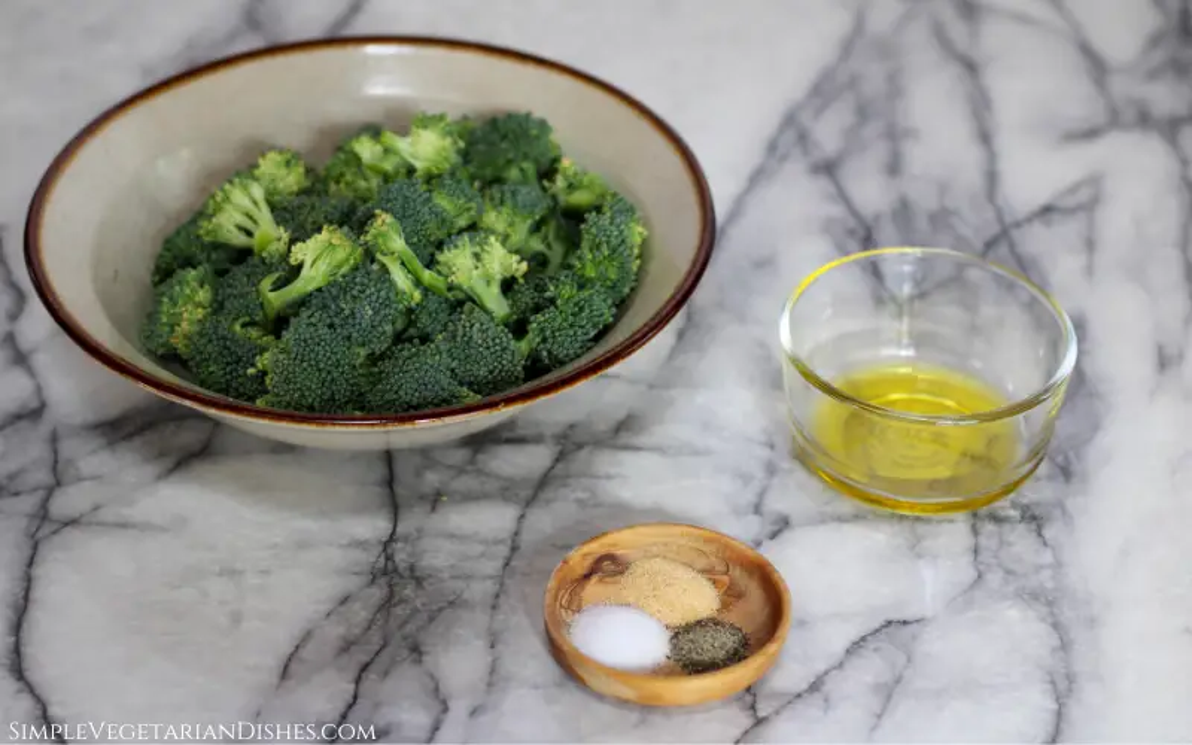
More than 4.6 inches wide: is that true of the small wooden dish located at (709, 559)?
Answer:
no
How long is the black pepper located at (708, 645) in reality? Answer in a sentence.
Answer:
I'd guess 0.9 inches.
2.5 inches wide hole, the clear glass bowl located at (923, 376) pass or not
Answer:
no
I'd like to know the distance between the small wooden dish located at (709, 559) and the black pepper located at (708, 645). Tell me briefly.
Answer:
approx 1.4 inches
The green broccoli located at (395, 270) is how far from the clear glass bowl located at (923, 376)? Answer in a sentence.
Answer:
I'd say 7.4 inches.
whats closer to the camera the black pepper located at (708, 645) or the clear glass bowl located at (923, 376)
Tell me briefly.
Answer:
Should be the black pepper.
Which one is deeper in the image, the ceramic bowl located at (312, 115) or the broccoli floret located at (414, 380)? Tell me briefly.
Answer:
The ceramic bowl, I'd say.
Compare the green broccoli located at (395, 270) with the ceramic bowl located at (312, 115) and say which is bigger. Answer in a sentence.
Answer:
The ceramic bowl is the bigger object.
